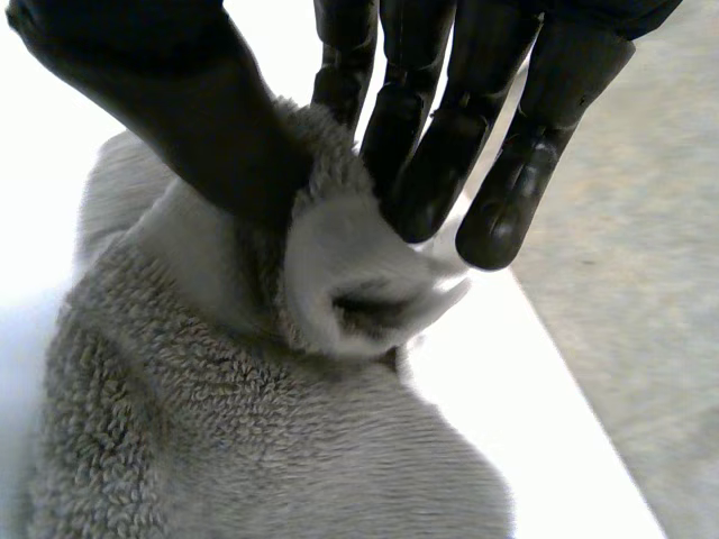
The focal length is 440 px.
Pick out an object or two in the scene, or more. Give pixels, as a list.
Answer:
- grey terry-cloth towel [248, 450]

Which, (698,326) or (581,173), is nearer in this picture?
(698,326)

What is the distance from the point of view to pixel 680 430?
1.626 feet

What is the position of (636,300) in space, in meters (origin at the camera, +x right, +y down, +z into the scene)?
(0.358, 0.044, 0.560)

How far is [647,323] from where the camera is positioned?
545 mm

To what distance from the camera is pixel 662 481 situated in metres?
0.494

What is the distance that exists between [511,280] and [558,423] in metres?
0.237

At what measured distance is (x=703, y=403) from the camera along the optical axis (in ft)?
1.602

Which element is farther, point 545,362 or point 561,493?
point 545,362

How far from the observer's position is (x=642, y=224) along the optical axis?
0.580 m

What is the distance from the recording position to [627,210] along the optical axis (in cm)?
59.6

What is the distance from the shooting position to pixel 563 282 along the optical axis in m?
0.630

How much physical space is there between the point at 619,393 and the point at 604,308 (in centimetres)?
10.9

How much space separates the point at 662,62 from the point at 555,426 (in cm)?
53.0

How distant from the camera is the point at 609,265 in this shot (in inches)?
23.36

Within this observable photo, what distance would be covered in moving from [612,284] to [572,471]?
0.265 m

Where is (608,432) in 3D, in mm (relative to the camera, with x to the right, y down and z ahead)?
(312, 206, 541)
